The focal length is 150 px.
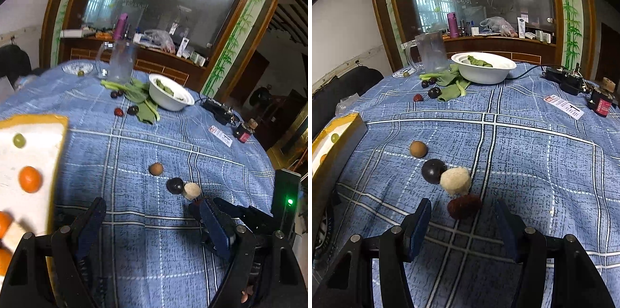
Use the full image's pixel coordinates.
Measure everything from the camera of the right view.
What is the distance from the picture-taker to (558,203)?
0.119m

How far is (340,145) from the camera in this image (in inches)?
6.93

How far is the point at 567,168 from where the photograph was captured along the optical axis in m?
0.147

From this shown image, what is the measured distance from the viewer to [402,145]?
0.197m

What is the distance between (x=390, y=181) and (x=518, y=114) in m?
0.210

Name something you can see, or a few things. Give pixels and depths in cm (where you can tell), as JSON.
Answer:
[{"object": "pale fuzzy chunk", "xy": [455, 181], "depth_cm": 13.7}, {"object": "red-black box", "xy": [602, 103]}, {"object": "dark plum", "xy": [432, 170], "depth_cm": 14.6}, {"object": "brown round fruit", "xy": [418, 149], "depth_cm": 17.1}, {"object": "red date", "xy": [417, 97], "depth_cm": 27.9}, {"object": "paper tag", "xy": [565, 106], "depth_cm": 23.7}]

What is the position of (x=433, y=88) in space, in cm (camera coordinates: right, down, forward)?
(-6.7, -14.2, 28.4)

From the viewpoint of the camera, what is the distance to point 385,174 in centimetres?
16.9

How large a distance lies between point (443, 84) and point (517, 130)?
9.44 inches

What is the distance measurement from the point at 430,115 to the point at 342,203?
18.7 cm

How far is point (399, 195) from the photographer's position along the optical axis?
0.481 feet

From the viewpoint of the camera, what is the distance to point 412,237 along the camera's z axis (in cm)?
6.7

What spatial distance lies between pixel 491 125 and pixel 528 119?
1.93 inches

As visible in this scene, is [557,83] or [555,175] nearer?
[555,175]

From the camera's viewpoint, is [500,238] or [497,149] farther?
[497,149]

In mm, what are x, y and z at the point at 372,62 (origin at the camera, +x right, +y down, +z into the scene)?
(-985, -1007, 1095)

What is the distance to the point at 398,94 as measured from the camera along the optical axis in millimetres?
343

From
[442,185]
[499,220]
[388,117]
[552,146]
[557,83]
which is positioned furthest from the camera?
[557,83]
